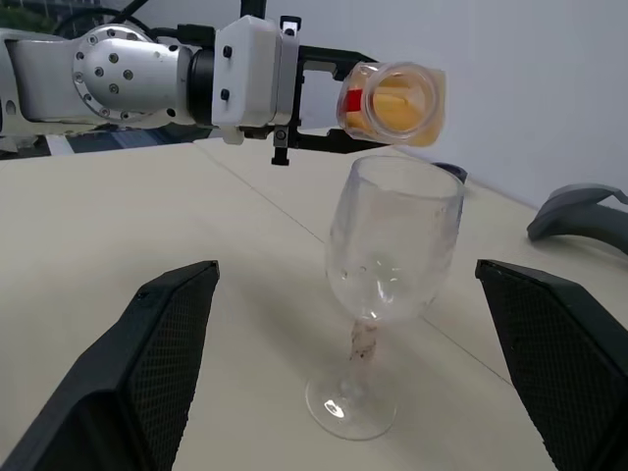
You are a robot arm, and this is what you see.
How far are the point at [331, 403] and the point at [306, 306] from each other?
A. 10.4 cm B. 4.8 cm
=> A. 10.4 cm
What depth does the camera see the point at [551, 242] at?
A. 140.0 cm B. 86.1 cm C. 52.9 cm
=> C. 52.9 cm
Checking: how far is the point at [257, 57] from my camera right now?
A. 17.5 cm B. 25.6 cm
=> A. 17.5 cm
Can you tell how far the point at [331, 403] is from the camera?
A. 41.9 cm B. 64.2 cm C. 98.2 cm D. 27.4 cm
=> D. 27.4 cm
Please give distance of the point at [395, 118] from the point at [551, 242].
A. 88.5 cm B. 44.4 cm
=> B. 44.4 cm
Tell me the distance from the viewpoint to the point at [306, 306].
A. 4.6 cm B. 36.1 cm C. 9.1 cm D. 18.1 cm
=> B. 36.1 cm
Along the viewing direction, how far away is the point at [224, 237]?
A. 44.8 cm B. 108.5 cm C. 69.7 cm D. 168.8 cm
=> A. 44.8 cm
Camera distance of the point at [395, 118]?
A. 19.8 cm B. 12.7 cm
=> A. 19.8 cm
